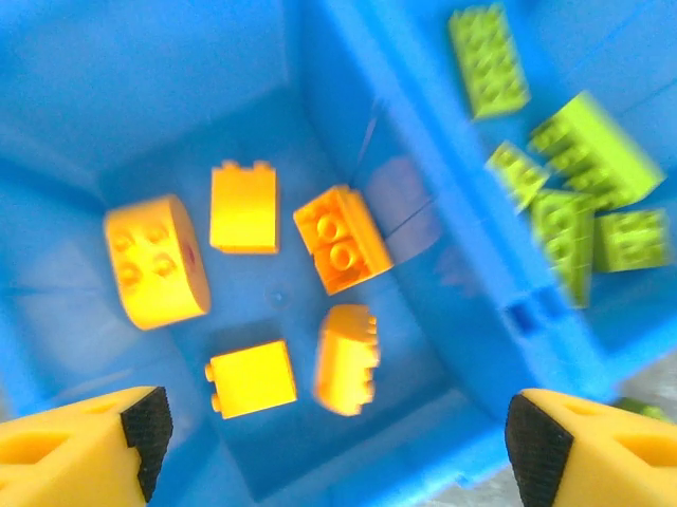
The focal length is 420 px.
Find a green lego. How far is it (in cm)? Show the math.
Pixel: (577, 158)
Edges: (553, 115), (636, 201)
Size in the image = √((636 − 553)² + (201 − 115)²) = 120 px
Real size ≈ 6.3 cm
Distance from the camera = focal length × real size / size in the image = 420 × 6.3 / 120 = 22.1 cm
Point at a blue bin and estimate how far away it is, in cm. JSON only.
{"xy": [423, 201], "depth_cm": 14.4}
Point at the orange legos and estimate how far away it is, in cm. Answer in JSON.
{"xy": [339, 238], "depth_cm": 21.3}
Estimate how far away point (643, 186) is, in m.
0.217
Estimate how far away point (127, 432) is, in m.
0.076
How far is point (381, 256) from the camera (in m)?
0.210
